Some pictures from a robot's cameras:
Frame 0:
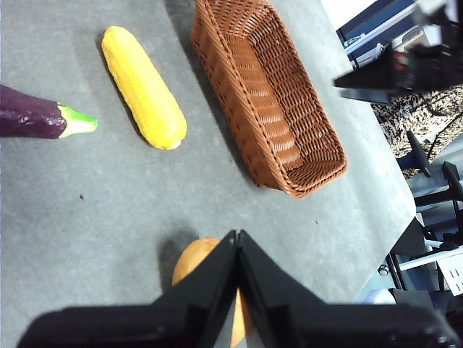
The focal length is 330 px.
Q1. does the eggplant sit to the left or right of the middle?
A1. left

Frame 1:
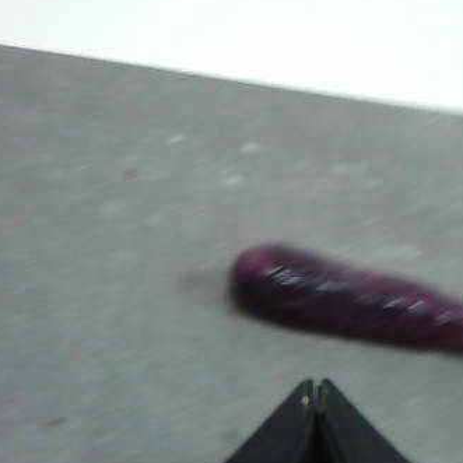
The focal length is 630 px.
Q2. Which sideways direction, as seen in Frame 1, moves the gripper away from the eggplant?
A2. left

